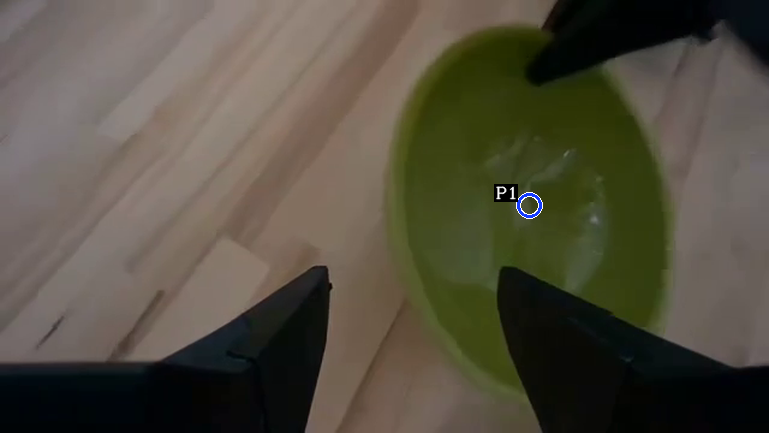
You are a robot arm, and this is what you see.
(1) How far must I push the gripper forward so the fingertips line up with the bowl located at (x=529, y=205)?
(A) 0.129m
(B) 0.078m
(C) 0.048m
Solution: (A) 0.129m
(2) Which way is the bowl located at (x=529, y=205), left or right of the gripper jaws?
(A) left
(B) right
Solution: (B) right
